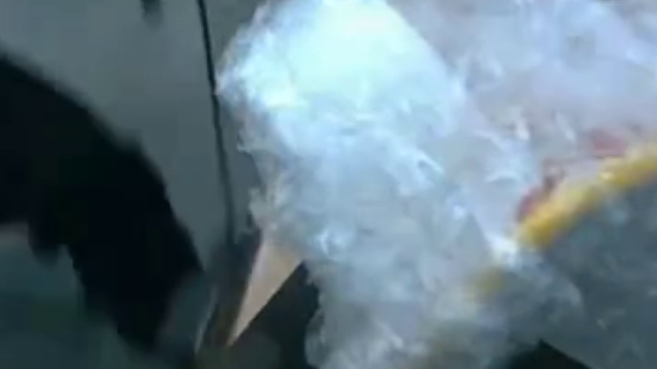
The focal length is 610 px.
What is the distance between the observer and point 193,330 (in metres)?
0.347

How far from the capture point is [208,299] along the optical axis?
0.358m

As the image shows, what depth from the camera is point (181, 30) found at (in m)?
1.685

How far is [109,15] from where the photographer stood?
1751 mm

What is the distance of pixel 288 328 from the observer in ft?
0.237

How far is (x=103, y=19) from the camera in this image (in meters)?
1.743

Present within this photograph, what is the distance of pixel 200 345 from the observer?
1.132 ft
